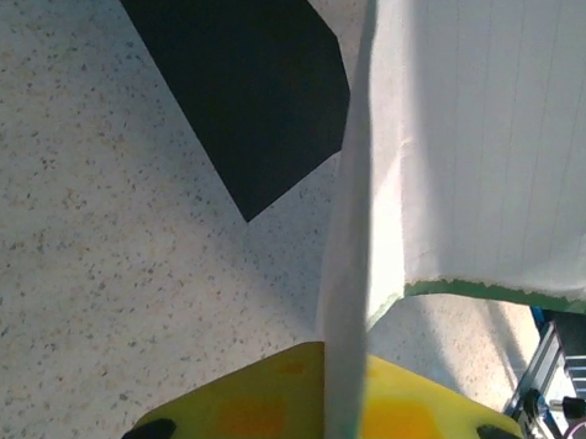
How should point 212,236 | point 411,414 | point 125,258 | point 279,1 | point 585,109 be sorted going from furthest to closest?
point 279,1 → point 212,236 → point 125,258 → point 585,109 → point 411,414

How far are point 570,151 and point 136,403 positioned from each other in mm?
237

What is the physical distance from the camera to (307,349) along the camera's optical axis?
0.287 feet

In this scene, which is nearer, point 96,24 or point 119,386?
point 119,386

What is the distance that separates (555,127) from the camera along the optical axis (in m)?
0.140

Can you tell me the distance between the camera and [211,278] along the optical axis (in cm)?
31.0

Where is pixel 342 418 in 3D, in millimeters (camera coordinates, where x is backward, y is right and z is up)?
(-65, 7, -26)

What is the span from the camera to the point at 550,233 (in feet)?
0.532

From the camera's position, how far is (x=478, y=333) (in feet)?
1.814

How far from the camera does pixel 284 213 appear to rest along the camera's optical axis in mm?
369

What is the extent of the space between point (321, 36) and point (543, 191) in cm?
28.7

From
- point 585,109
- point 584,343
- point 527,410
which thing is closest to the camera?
point 585,109

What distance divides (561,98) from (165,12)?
0.275 meters

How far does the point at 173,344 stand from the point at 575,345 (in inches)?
26.83

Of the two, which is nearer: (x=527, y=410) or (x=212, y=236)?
(x=212, y=236)

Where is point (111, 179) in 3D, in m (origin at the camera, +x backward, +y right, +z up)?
(-0.276, -0.102, 0.023)

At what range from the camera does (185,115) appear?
32.1 cm

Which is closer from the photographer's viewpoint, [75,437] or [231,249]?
[75,437]

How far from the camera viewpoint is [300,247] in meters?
0.373

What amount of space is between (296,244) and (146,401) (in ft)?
0.508

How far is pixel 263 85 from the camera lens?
0.381 meters

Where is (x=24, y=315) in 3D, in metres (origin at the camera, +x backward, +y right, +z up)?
(-0.232, -0.126, -0.044)

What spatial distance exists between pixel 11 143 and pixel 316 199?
22.4 centimetres
